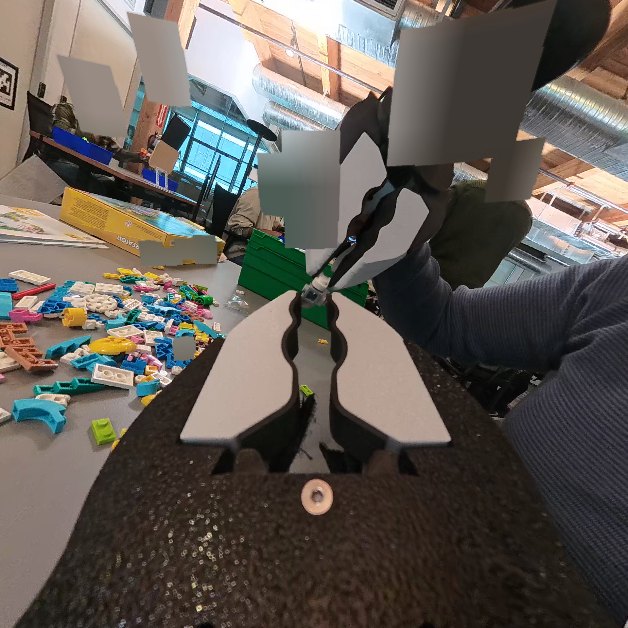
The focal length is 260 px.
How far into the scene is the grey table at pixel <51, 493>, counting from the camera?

0.12 meters.

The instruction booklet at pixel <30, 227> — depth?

0.36 meters.

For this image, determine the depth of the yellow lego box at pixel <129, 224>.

0.46 meters.

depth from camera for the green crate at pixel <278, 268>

0.57 meters.

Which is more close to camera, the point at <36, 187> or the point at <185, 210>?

The point at <36, 187>.

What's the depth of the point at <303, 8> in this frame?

2.23 meters.

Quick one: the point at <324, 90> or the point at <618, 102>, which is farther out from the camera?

The point at <324, 90>.

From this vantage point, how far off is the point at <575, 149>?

2.38 meters.

